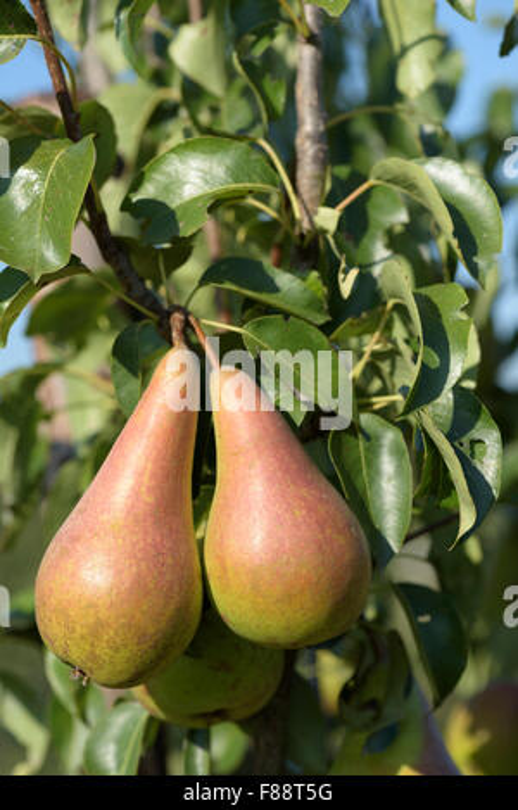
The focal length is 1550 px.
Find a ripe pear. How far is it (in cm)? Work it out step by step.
Pixel: (130, 544)
Opposite edges: (99, 683), (182, 348)
Apparent span = √((182 − 99)² + (683 − 348)²) = 345 px
True span ≈ 12.4 cm
Depth = focal length × true span ÷ apparent span = 1550 × 12.4 ÷ 345 = 55.7 cm
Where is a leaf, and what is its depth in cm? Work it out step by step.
Pixel: (467, 453)
Opposite edges: (453, 389), (480, 522)
Apparent span = √((480 − 453)² + (522 − 389)²) = 136 px
True span ≈ 5.3 cm
Depth = focal length × true span ÷ apparent span = 1550 × 5.3 ÷ 136 = 60.4 cm
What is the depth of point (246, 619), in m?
0.561
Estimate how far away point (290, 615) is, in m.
0.555
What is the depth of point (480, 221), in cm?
62.4
